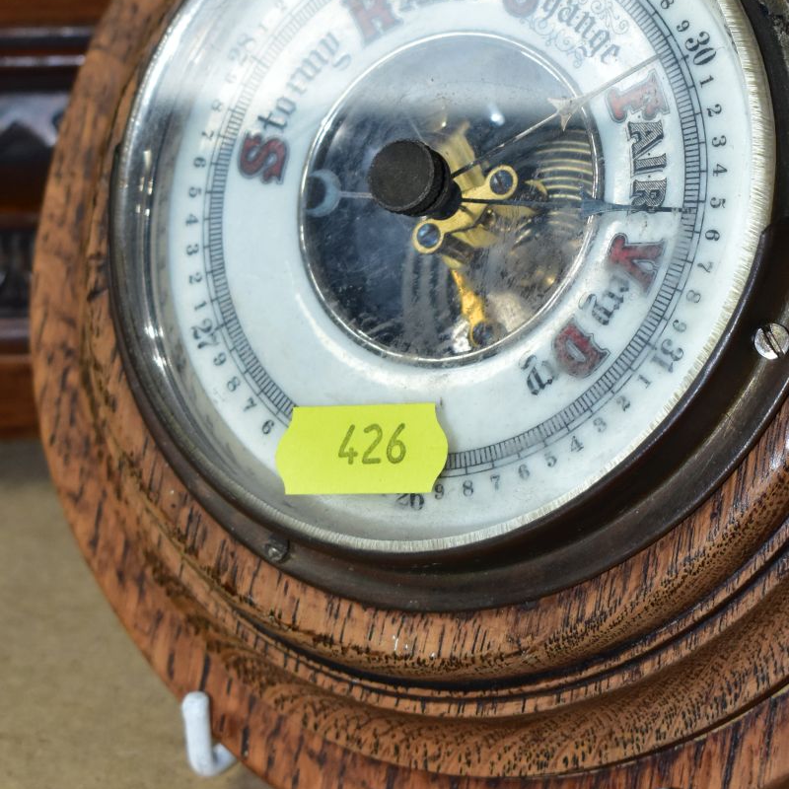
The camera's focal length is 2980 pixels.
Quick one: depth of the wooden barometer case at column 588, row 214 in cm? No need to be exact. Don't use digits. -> forty-six centimetres
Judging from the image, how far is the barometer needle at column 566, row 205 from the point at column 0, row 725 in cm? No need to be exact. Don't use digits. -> fifteen centimetres
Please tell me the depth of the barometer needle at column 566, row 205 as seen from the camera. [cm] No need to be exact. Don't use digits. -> forty-six centimetres
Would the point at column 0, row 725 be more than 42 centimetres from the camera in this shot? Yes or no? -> yes
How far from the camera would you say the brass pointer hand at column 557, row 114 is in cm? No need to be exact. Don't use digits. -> forty-six centimetres
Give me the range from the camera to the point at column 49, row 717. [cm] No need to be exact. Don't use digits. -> fifty-three centimetres
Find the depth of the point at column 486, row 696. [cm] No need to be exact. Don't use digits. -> forty-six centimetres
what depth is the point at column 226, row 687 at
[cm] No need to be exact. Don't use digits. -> fifty centimetres
